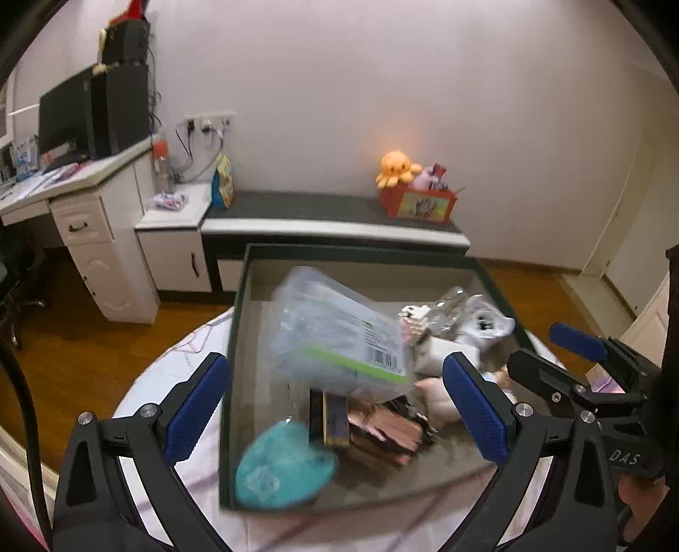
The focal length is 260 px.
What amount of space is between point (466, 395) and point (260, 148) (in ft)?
3.92

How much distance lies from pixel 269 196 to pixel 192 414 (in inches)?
45.80

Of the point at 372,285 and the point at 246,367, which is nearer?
the point at 246,367

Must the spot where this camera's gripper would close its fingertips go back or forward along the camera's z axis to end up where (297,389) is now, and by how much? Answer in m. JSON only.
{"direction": "forward", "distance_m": 0.068}

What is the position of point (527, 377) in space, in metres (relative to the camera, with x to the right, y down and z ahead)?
(0.099, 0.050, 0.100)

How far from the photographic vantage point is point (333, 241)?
3.204 ft

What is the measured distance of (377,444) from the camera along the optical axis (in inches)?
5.41

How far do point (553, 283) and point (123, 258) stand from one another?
9.688 ft

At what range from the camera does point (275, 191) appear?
46.23 inches

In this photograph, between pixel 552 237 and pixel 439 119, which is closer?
pixel 439 119

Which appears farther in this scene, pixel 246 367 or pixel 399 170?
pixel 399 170

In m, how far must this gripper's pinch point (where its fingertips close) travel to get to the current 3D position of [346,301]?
0.03

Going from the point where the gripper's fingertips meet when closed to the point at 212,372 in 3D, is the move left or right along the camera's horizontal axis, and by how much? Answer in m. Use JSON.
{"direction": "left", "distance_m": 0.048}

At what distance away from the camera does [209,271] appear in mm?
999

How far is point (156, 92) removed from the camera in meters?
0.73

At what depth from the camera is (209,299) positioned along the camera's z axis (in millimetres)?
1099

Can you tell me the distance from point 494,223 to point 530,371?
1710 mm

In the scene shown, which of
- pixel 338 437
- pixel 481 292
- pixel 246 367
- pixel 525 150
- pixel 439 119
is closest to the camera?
pixel 338 437

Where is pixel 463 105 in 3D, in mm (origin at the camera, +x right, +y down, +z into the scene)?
(630, -847, 950)

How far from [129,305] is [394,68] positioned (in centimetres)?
152.5

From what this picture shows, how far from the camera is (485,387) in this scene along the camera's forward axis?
75 millimetres

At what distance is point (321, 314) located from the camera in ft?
0.42

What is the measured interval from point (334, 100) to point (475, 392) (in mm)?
1166

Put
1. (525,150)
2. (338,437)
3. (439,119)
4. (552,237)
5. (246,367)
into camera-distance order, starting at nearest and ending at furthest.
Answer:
1. (338,437)
2. (246,367)
3. (439,119)
4. (525,150)
5. (552,237)

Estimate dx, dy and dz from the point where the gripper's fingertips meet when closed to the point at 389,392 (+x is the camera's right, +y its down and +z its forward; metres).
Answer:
(0.032, 0.030, 0.008)

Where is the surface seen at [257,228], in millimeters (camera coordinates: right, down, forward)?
(-277, -186, 917)

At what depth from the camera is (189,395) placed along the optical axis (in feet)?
0.24
